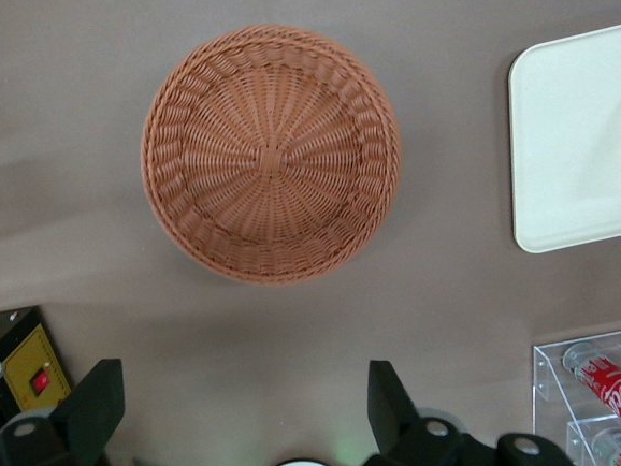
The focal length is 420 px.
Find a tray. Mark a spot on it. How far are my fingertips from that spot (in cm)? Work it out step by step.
Where the fingertips would meet: at (249, 366), depth ≈ 16.3 cm
Tray: at (567, 141), depth ≈ 52.2 cm
Ahead = object depth - fingertip depth = 52.2 - 16.3 = 35.9 cm
Right of the fingertips ≈ 37.5 cm
Down from the fingertips ≈ -16.9 cm
Straight-line distance = √(ahead² + right² + down²) = √(35.9² + 37.5² + (-16.9)²) = 54.6 cm
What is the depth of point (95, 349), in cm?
61.4
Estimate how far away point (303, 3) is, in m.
0.466
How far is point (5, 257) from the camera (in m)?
0.562
